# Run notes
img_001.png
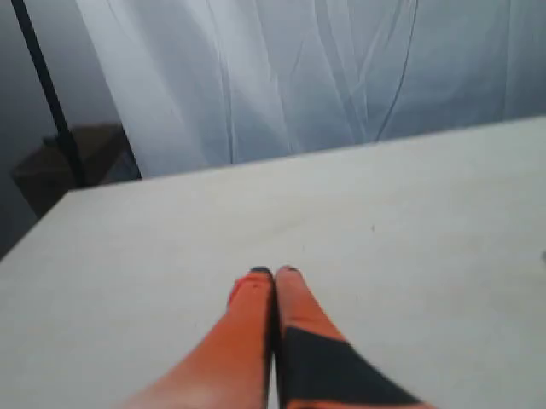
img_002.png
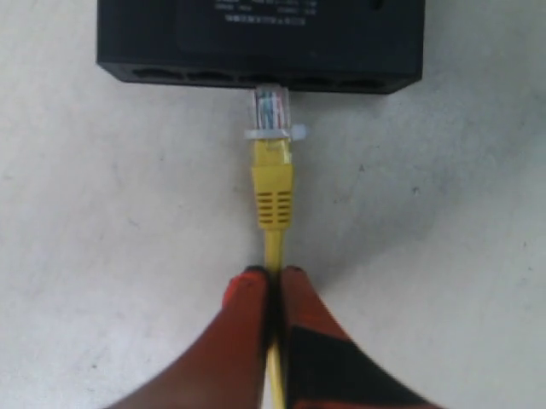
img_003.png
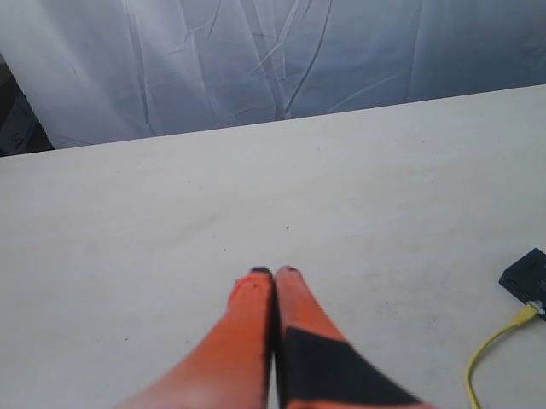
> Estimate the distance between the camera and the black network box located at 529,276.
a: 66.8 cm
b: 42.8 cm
b
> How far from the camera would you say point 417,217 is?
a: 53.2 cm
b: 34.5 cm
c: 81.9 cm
a
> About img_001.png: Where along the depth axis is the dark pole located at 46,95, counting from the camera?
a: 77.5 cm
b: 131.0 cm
a
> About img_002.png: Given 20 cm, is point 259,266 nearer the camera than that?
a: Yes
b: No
a
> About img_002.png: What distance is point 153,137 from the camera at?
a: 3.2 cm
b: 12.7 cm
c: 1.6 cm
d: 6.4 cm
b
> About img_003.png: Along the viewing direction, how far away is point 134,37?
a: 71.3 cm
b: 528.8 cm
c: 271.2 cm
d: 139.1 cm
a
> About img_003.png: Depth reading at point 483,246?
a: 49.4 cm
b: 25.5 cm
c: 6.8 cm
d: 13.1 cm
a
